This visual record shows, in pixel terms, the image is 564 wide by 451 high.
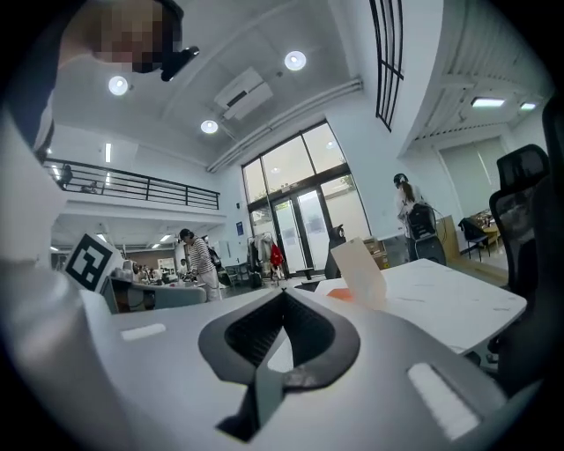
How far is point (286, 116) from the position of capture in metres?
3.38

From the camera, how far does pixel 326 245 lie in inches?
133.73

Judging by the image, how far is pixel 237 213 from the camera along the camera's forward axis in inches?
177.14

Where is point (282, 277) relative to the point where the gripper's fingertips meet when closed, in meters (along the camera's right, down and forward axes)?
(-0.050, 1.518, 3.504)

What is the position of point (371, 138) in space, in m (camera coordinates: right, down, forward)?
(2.142, -2.077, 2.592)

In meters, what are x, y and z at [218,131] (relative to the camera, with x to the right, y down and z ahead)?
(-2.426, -3.387, 4.049)

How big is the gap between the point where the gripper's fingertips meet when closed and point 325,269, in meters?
1.72

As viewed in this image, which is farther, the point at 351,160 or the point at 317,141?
the point at 317,141

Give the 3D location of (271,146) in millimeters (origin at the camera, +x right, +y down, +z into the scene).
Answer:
(-448, -2722, 4332)

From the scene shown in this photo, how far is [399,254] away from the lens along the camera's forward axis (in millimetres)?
2090

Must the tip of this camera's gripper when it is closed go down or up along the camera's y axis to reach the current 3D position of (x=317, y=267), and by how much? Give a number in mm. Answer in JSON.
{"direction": "down", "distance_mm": 1172}

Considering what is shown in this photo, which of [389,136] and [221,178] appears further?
[221,178]

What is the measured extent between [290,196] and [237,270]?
2.93m

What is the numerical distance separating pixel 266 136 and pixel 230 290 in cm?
504.5

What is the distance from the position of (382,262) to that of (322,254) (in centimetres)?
165.7

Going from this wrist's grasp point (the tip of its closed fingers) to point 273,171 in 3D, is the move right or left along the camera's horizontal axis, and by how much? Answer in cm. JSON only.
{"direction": "left", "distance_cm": 35.5}

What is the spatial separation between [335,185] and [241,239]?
333.9 centimetres

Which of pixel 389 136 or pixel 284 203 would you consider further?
pixel 284 203

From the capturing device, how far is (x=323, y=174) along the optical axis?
11.214 ft

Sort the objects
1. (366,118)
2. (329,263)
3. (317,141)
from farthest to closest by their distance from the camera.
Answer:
(317,141) → (366,118) → (329,263)

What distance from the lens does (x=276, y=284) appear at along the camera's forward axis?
3.44m

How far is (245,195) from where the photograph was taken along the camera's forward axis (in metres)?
4.67

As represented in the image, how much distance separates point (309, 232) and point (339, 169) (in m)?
1.87

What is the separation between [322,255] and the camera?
3429 millimetres

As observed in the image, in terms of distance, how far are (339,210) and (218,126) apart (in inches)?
176.72

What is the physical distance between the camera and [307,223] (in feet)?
12.06

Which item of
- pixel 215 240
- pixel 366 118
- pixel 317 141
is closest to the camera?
pixel 366 118
